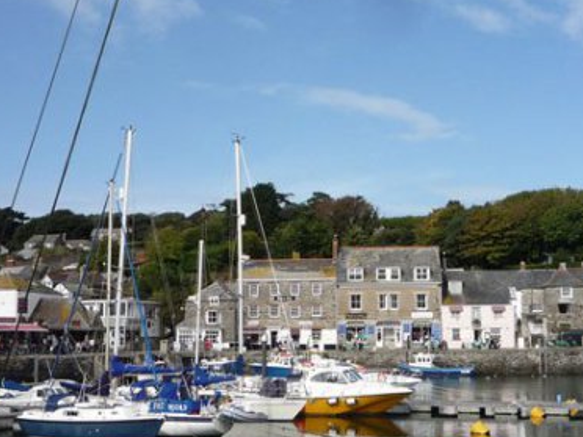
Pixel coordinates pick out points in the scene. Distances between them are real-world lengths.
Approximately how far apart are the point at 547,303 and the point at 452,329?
26.4 feet

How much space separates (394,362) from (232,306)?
13595 mm

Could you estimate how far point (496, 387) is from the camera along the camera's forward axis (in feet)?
162

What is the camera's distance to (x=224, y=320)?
2617 inches

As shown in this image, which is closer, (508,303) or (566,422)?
(566,422)

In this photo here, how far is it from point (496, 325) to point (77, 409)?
42.9 meters

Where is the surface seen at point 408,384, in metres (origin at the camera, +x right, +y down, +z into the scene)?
(5.21, 7.42, 38.59)

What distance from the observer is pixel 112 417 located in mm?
28086

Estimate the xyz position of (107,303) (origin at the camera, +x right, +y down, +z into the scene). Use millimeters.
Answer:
(-7752, 3581, 36943)

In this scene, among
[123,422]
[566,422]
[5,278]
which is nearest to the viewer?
[123,422]

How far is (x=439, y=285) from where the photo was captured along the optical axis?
65728 millimetres

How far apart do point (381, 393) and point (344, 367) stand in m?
2.87

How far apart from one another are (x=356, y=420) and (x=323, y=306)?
32.5 metres

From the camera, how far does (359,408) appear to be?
35061 mm

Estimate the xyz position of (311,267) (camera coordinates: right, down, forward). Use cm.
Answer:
(156, 387, 6902)

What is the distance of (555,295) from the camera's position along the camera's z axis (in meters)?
67.0

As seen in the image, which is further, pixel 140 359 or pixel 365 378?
pixel 140 359

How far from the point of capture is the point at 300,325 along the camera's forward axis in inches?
2629

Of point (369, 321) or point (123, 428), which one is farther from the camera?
point (369, 321)

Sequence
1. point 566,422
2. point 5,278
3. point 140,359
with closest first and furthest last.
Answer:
1. point 566,422
2. point 140,359
3. point 5,278

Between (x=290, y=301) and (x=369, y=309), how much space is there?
6.08 metres

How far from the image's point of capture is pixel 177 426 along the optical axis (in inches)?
1152

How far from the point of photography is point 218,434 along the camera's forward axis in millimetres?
29653
